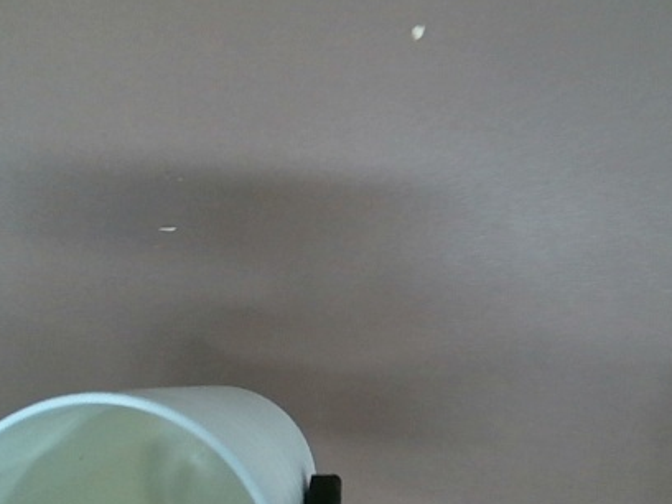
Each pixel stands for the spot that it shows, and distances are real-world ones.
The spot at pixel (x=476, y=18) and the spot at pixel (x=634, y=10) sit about 6.1 centimetres from each other.
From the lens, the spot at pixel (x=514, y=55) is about 25.2 centimetres away.
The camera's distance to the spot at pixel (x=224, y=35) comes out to 25.9 centimetres.
